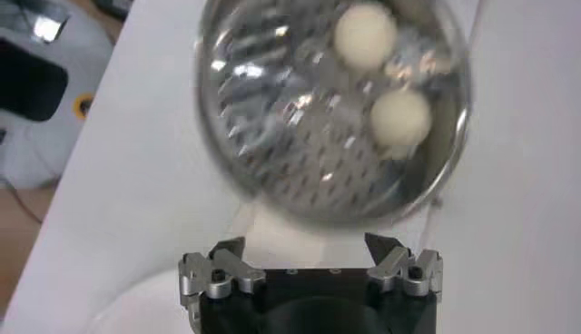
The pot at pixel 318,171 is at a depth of 349 mm.
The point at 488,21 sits 600 mm from the camera.
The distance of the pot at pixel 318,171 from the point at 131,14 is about 368 mm.
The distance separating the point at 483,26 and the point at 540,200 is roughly 383 mm.
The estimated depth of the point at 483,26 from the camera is 609 mm.
